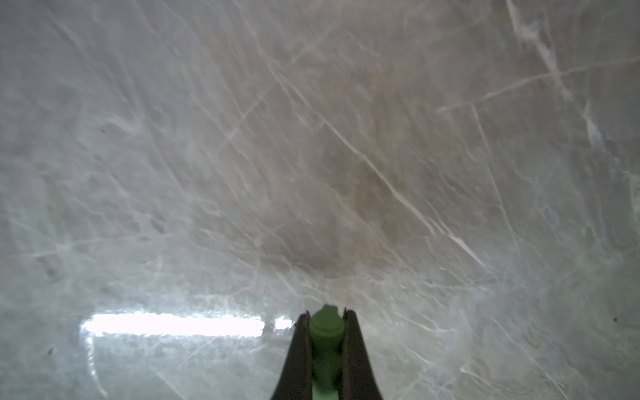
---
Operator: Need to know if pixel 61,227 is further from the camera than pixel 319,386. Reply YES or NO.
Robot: YES
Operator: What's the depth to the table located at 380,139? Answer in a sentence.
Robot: The distance between the lens and the table located at 380,139 is 11.4 centimetres.
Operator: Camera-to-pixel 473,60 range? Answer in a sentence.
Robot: In this image, the depth of pixel 473,60 is roughly 11.5 centimetres.
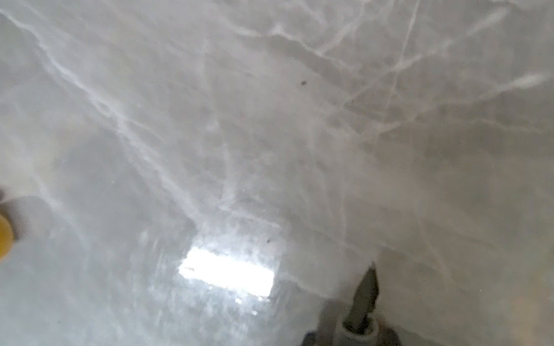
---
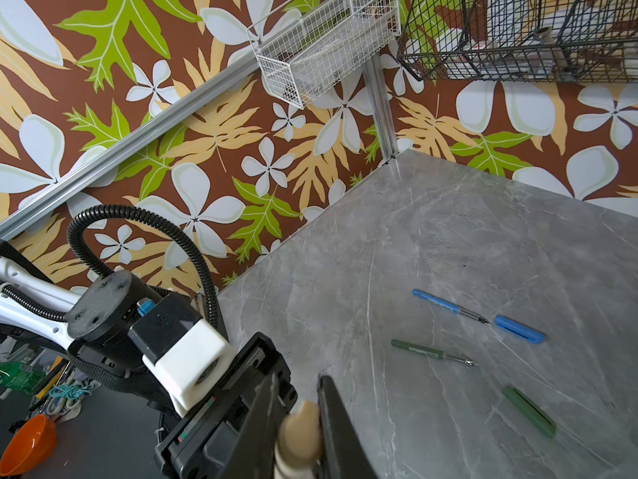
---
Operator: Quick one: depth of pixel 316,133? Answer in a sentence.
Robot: The distance between the lens and pixel 316,133 is 75.0 centimetres.
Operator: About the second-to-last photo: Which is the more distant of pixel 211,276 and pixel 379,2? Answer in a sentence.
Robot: Of pixel 211,276 and pixel 379,2, the one with the larger depth is pixel 211,276.
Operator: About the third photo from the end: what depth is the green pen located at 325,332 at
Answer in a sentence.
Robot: The camera depth at the green pen located at 325,332 is 7.7 centimetres.
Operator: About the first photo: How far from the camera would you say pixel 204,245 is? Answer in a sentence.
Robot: The estimated depth of pixel 204,245 from the camera is 10.9 centimetres.
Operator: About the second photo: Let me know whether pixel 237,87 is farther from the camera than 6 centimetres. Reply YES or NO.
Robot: YES
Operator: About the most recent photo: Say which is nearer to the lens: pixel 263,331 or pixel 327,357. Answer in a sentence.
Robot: Of pixel 263,331 and pixel 327,357, the one in front from the camera's view is pixel 327,357.
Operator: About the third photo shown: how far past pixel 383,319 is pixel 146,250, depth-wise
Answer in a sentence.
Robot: The depth of pixel 146,250 minus the depth of pixel 383,319 comes out to 12.0 centimetres.
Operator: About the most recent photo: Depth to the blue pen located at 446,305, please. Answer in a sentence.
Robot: The estimated depth of the blue pen located at 446,305 from the camera is 48.7 centimetres.
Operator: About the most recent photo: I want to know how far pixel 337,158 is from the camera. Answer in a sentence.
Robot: Seen from the camera, pixel 337,158 lies at a depth of 82.2 centimetres.
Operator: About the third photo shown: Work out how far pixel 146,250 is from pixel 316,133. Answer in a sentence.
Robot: The distance from pixel 146,250 to pixel 316,133 is 53.4 centimetres.
